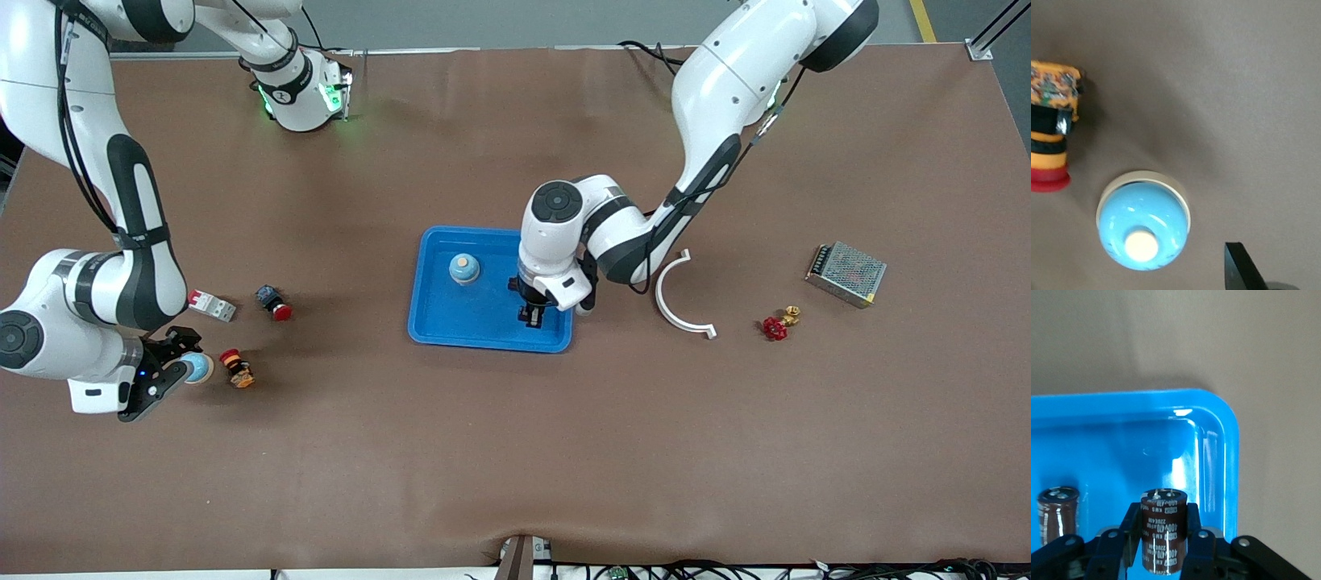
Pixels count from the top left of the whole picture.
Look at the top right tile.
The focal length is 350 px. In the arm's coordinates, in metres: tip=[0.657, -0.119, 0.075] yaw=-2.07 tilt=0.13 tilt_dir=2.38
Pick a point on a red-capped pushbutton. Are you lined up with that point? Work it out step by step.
Red-capped pushbutton: pixel (1044, 122)
Spot straight below the gripper: (1130, 200)
Offset right in the picture: about -0.049 m
Offset up in the picture: about 0.051 m
Picture right, in the arm's axes = (cos(yaw), sin(yaw)) = (cos(-2.07), sin(-2.07)) = (-0.479, -0.878)
Picture up, in the arm's axes = (-sin(yaw), cos(yaw)) = (0.878, -0.479)
Move = offset right * picture right + offset up * picture up = -0.049 * (-0.479, -0.878) + 0.051 * (0.878, -0.479) = (0.068, 0.019) m
New position = tip + move = (0.657, -0.119) + (0.068, 0.019) = (0.725, -0.100) m
Distance to move = sqrt(0.068^2 + 0.019^2) = 0.071 m
Lined up (within 0.02 m)? 0.071 >= 0.02, so no
